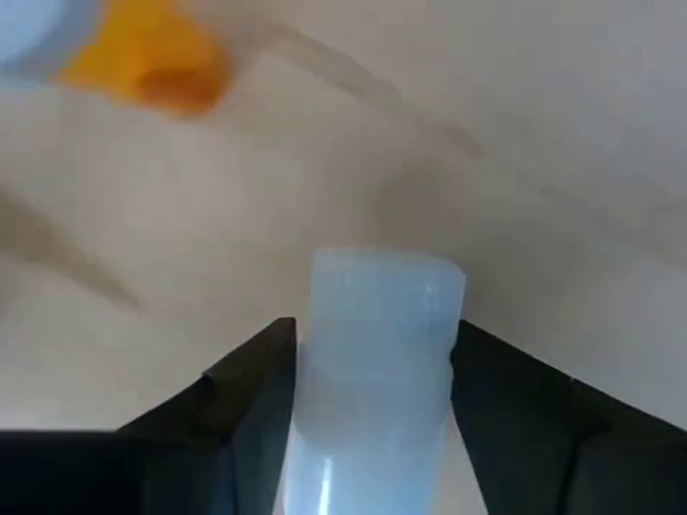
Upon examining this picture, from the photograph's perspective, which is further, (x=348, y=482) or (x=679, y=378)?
(x=679, y=378)

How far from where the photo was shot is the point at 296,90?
0.114 metres

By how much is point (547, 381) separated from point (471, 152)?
61mm

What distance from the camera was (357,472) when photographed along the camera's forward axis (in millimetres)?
94

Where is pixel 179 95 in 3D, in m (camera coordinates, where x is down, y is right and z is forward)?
(-0.037, -0.037, 0.103)

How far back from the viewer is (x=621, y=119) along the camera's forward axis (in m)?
0.112

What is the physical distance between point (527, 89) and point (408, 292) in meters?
0.061

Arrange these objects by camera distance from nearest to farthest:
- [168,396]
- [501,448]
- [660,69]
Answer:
[501,448]
[660,69]
[168,396]

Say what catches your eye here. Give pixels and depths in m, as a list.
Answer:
- small white bottle (377, 364): 0.092 m

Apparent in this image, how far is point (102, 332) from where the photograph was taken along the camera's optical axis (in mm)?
128

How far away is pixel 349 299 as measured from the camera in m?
0.090

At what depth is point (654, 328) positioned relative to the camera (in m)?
0.120

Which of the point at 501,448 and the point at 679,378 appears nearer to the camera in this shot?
the point at 501,448

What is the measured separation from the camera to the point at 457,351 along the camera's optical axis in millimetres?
96

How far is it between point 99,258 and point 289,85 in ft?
0.225

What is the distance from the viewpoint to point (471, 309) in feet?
0.395

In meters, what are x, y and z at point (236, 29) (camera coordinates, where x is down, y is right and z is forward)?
(-0.056, -0.026, 0.112)

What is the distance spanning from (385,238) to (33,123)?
0.096 m
